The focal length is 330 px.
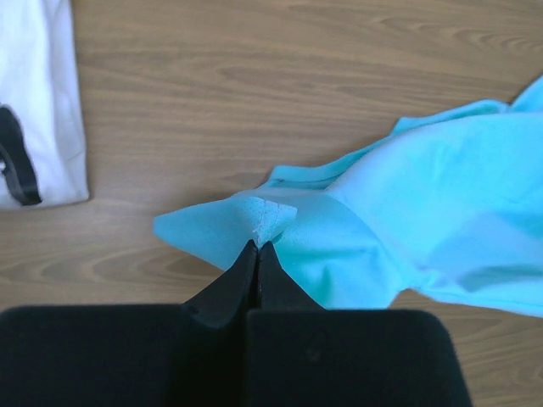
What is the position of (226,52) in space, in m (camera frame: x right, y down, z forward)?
(-0.042, -0.136, 0.291)

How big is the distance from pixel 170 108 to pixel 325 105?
0.141 metres

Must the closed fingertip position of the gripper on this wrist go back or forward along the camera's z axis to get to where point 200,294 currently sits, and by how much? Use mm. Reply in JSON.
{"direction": "back", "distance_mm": 60}

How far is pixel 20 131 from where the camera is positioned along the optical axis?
21.4 centimetres

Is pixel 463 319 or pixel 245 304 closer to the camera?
pixel 245 304

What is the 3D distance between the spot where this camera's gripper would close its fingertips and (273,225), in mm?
13

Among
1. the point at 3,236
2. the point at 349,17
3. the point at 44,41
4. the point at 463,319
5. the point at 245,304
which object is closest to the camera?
the point at 245,304

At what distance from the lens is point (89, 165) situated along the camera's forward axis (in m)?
0.261

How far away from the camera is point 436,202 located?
0.325 m

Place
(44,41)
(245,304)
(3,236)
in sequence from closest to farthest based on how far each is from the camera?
1. (245,304)
2. (44,41)
3. (3,236)

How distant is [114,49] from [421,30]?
0.301 metres

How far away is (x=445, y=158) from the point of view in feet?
1.072

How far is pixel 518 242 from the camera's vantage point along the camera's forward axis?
0.351 m

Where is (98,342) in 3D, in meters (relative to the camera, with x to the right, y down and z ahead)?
(-0.017, 0.013, 0.032)

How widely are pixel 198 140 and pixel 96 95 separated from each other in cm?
8.7

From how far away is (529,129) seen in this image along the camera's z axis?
34.4 cm

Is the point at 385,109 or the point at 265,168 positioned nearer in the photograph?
the point at 265,168

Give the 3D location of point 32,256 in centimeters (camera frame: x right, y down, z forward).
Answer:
(-18.4, 3.7, 25.0)

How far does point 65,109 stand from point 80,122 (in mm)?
22

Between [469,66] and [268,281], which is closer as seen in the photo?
[268,281]

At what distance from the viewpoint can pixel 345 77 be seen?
0.322 metres

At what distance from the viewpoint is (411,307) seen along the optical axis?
0.340 metres

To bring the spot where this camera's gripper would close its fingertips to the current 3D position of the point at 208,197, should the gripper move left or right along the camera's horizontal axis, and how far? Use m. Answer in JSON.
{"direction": "left", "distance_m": 0.050}

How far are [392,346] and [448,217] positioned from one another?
0.340m

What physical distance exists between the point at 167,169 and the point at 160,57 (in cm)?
9.4

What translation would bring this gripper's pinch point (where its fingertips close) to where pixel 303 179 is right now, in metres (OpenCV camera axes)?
(0.033, -0.045, 0.155)

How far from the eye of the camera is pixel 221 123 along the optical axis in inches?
11.38
